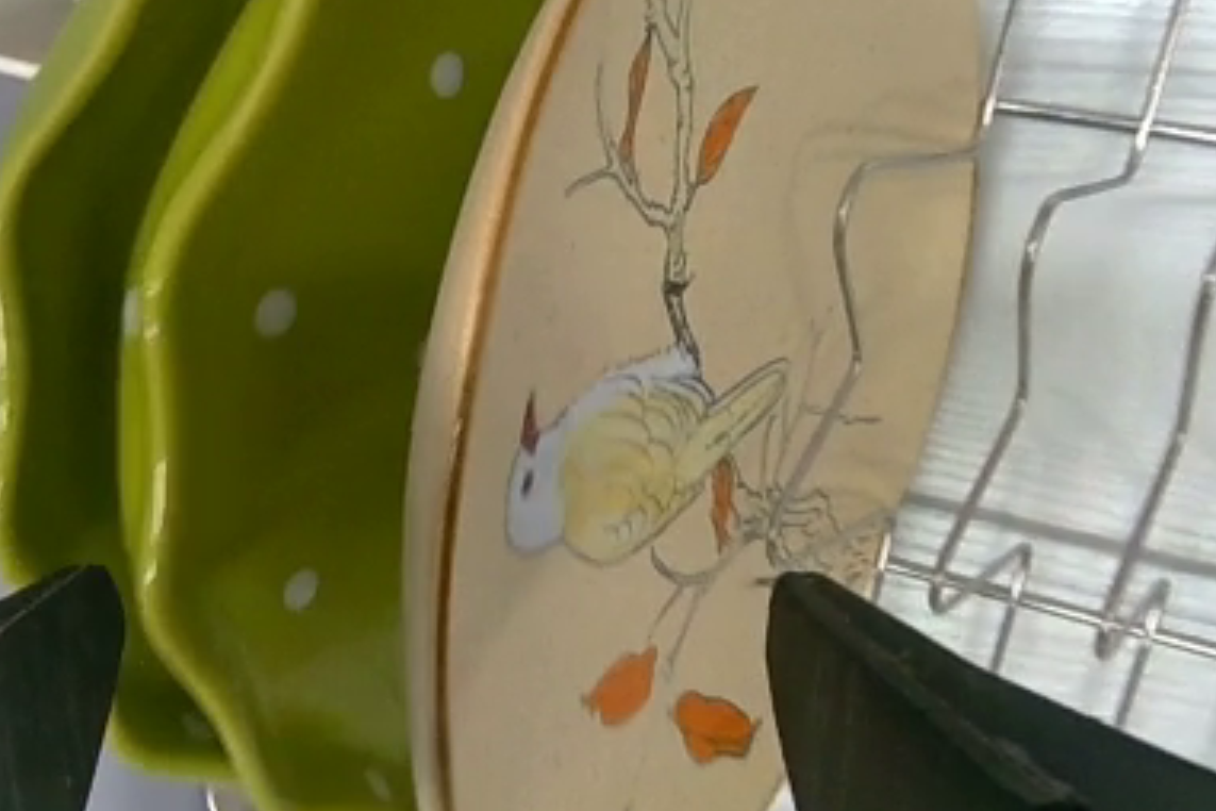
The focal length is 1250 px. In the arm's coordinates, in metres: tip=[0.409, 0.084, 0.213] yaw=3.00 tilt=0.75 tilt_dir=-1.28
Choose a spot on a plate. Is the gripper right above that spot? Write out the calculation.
Plate: at (298, 241)
Where the gripper would land: (442, 592)
Offset right in the picture ~ -0.036 m
Offset up in the picture ~ 0.039 m
Picture right, in the arm's axes = (cos(yaw), sin(yaw)) = (cos(3.00), sin(3.00)) = (-0.990, 0.141)
Picture up, in the arm's axes = (-sin(yaw), cos(yaw)) = (-0.141, -0.990)
Move = offset right * picture right + offset up * picture up = -0.036 * (-0.990, 0.141) + 0.039 * (-0.141, -0.990) = (0.030, -0.044) m
New position = tip + move = (0.409, 0.084) + (0.030, -0.044) = (0.439, 0.040) m
Distance to move = sqrt(0.030**2 + (-0.044)**2) = 0.053 m
Lined up (within 0.02 m)? 0.053 >= 0.02, so no
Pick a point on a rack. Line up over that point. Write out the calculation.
Rack: at (1214, 509)
Where the gripper would land: (442, 592)
Offset right in the picture ~ 0.114 m
Offset up in the picture ~ -0.025 m, ignoring height (the point only appears above the landing spot because of the viewpoint)
Picture right, in the arm's axes = (cos(yaw), sin(yaw)) = (cos(3.00), sin(3.00)) = (-0.990, 0.141)
Picture up, in the arm's axes = (-sin(yaw), cos(yaw)) = (-0.141, -0.990)
Move = offset right * picture right + offset up * picture up = 0.114 * (-0.990, 0.141) + (-0.025) * (-0.141, -0.990) = (-0.109, 0.041) m
New position = tip + move = (0.409, 0.084) + (-0.109, 0.041) = (0.300, 0.125) m
Distance to move = sqrt((-0.109)**2 + 0.041**2) = 0.116 m
Already lined up (within 0.02 m)? 0.116 >= 0.02, so no
